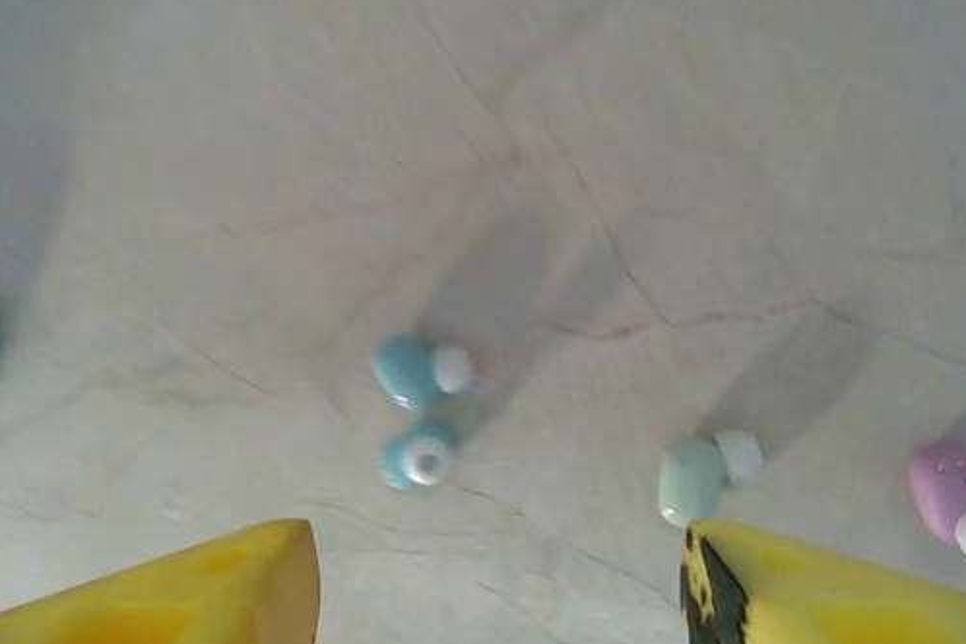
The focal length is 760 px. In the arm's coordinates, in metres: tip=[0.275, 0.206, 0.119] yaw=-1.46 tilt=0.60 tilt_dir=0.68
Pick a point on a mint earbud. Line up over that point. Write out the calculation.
Mint earbud: pixel (697, 482)
Spot straight below the gripper: (643, 425)
Offset right in the image ~ 0.014 m
Offset up in the image ~ -0.013 m
Image right, in the arm's axes = (cos(yaw), sin(yaw)) = (cos(-1.46), sin(-1.46)) = (0.111, -0.994)
Image up, in the arm's axes = (-sin(yaw), cos(yaw)) = (0.994, 0.111)
Move = offset right * image right + offset up * image up = 0.014 * (0.111, -0.994) + (-0.013) * (0.994, 0.111) = (-0.011, -0.015) m
Goal = tip + move = (0.275, 0.206) + (-0.011, -0.015) = (0.264, 0.191) m
Distance to move = sqrt((-0.011)**2 + (-0.015)**2) = 0.019 m
Already lined up (within 0.02 m)? 0.019 < 0.02, so yes
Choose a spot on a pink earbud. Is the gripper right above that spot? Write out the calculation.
Pink earbud: pixel (957, 499)
Spot straight below the gripper: (643, 425)
Offset right in the image ~ 0.067 m
Offset up in the image ~ -0.011 m
Image right, in the arm's axes = (cos(yaw), sin(yaw)) = (cos(-1.46), sin(-1.46)) = (0.111, -0.994)
Image up, in the arm's axes = (-sin(yaw), cos(yaw)) = (0.994, 0.111)
Move = offset right * image right + offset up * image up = 0.067 * (0.111, -0.994) + (-0.011) * (0.994, 0.111) = (-0.003, -0.068) m
Goal = tip + move = (0.275, 0.206) + (-0.003, -0.068) = (0.272, 0.138) m
Distance to move = sqrt((-0.003)**2 + (-0.068)**2) = 0.068 m
Lined up (within 0.02 m)? 0.068 >= 0.02, so no
